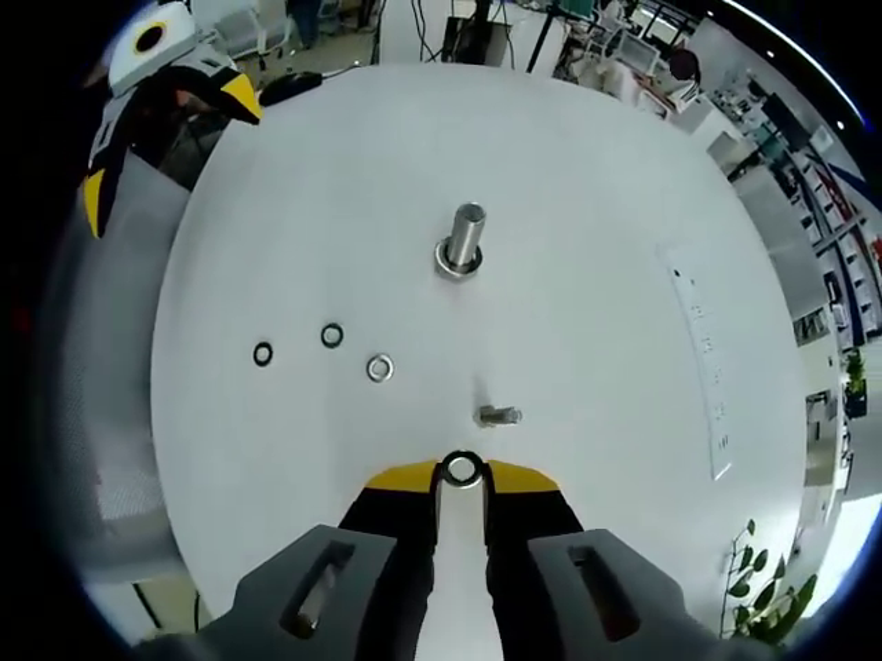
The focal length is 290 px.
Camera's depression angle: 72 deg
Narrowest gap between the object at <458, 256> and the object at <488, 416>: 9 cm
